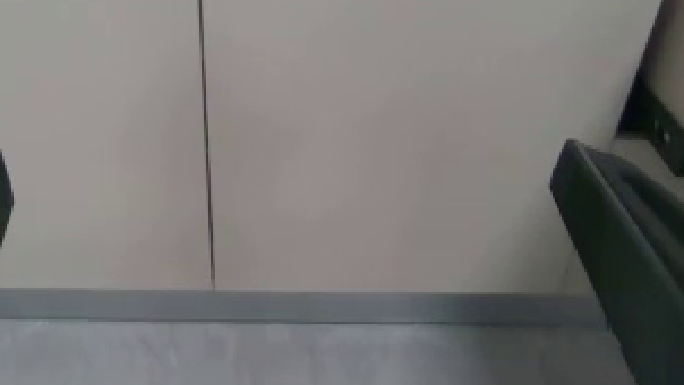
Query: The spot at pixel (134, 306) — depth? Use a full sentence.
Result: Seen from the camera, the spot at pixel (134, 306) lies at a depth of 935 millimetres.
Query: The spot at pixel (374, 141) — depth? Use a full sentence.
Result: Seen from the camera, the spot at pixel (374, 141) lies at a depth of 744 millimetres.
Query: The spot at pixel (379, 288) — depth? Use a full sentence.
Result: Seen from the camera, the spot at pixel (379, 288) lies at a depth of 875 millimetres.
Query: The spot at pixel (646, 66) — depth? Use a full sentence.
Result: Seen from the camera, the spot at pixel (646, 66) lies at a depth of 734 millimetres.
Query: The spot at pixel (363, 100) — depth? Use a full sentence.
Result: Seen from the camera, the spot at pixel (363, 100) lies at a depth of 712 millimetres.
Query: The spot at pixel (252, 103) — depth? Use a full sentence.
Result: Seen from the camera, the spot at pixel (252, 103) lies at a depth of 702 millimetres.
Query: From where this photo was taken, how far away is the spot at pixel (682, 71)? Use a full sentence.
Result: Seen from the camera, the spot at pixel (682, 71) lies at a depth of 680 millimetres.
